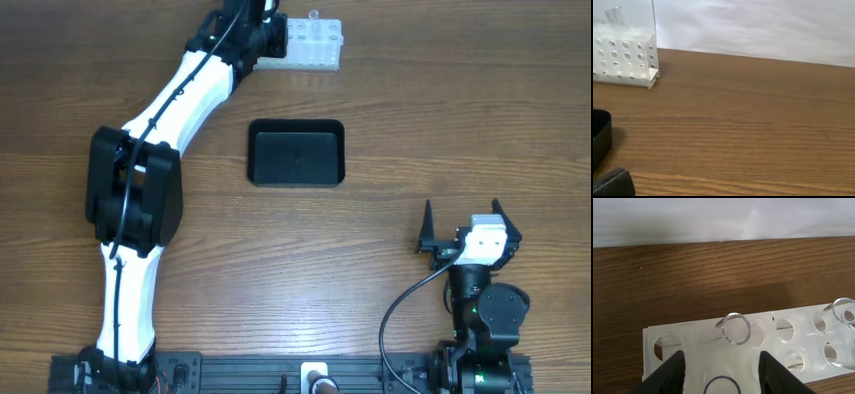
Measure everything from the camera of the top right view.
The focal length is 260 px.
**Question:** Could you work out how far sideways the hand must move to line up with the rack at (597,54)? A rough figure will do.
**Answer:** For the rack at (597,54): 271 millimetres left.

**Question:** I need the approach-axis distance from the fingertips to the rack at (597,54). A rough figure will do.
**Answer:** 338 millimetres forward.

